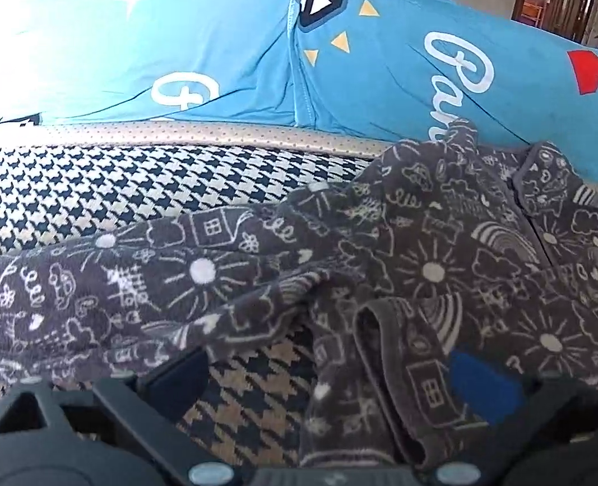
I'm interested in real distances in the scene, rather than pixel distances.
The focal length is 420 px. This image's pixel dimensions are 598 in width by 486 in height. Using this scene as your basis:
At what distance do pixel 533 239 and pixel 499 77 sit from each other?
20.2 cm

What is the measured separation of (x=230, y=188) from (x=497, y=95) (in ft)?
0.992

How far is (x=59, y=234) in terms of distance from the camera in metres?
0.295

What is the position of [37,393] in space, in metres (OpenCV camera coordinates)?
(-0.060, 0.033, 0.077)

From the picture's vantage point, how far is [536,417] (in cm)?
6.9

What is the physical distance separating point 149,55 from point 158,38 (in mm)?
21

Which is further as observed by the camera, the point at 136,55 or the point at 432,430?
the point at 136,55

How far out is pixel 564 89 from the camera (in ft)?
1.296

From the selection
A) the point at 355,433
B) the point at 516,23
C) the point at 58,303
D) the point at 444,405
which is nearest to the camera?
the point at 355,433

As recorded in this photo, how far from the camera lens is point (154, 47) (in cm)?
39.6

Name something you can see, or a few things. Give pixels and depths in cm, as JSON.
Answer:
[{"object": "grey doodle-print garment", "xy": [494, 271], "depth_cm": 27.6}, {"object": "houndstooth-covered bed", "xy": [45, 197], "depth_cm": 32.7}, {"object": "blue printed bolster", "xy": [223, 63], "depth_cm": 40.1}]

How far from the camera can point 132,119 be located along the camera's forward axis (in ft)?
1.392

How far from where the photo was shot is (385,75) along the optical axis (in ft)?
1.320

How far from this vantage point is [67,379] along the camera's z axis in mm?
196

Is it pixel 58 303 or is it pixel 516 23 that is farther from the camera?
pixel 516 23

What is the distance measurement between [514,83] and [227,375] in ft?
1.356

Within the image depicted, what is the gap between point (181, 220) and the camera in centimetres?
29.8

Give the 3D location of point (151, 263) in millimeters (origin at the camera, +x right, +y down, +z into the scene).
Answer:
(-94, 13, 256)
